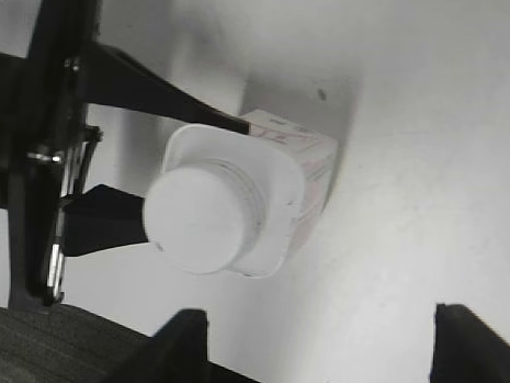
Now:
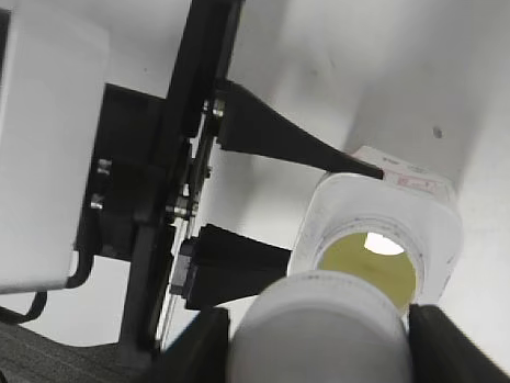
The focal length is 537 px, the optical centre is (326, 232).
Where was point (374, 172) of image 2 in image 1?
[238, 126]
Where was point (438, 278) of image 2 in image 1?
[280, 219]
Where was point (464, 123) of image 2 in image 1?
[344, 85]
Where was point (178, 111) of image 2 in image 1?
[39, 68]
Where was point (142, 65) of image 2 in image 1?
hidden
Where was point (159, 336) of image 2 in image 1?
[51, 283]
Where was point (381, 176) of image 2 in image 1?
[246, 130]
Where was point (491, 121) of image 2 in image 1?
[369, 82]
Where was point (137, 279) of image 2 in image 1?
[16, 224]
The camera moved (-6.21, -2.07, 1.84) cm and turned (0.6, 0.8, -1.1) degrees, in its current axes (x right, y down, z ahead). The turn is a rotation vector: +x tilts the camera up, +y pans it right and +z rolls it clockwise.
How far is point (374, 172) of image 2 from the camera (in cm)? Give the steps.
Same point in image 1: (238, 126)
Lens distortion: small
Without the rotation = (238, 126) rotated by (-0.6, -0.8, 1.1) degrees = (232, 130)
Shift in x = 232 − 374 = -142 px
Pixels from centre = 232 − 326 = -94 px
Depth = (focal length × move right − pixels from centre × move ahead) ÷ shift = (537 × (-6.21) − (-94) × 1.84) ÷ (-142) = (-3334.77 − (-172.96)) ÷ (-142) = -3161.81 ÷ (-142) = 22.3 cm
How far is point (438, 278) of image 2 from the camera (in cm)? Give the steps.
Same point in image 1: (280, 219)
Lens distortion: small
Without the rotation = (280, 219) rotated by (-0.6, -0.8, 1.1) degrees = (273, 224)
Shift in x = 273 − 438 = -165 px
Pixels from centre = 273 − 326 = -53 px
Depth = (focal length × move right − pixels from centre × move ahead) ÷ shift = (537 × (-6.21) − (-53) × 1.84) ÷ (-165) = (-3334.77 − (-97.52)) ÷ (-165) = -3237.25 ÷ (-165) = 19.6 cm
